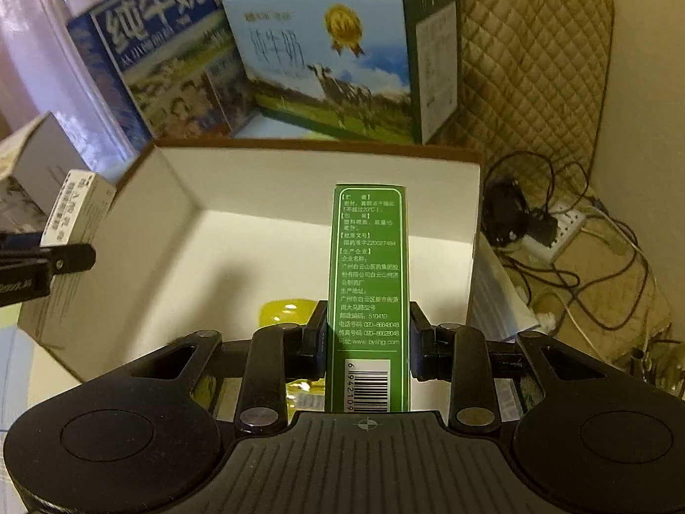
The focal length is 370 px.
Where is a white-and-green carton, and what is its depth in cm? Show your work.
Location: (368, 264)
Edge pixels: (329, 298), (408, 298)
Span in the image = 408 - 329 = 79 px
Real span: about 2.6 cm
Distance = focal length * real span / span in the image = 370 * 2.6 / 79 = 12.2 cm
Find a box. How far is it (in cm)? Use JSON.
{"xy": [355, 52], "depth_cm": 34.9}
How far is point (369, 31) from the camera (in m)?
0.320
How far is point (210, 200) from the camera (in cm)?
40.9
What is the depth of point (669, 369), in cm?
36.6
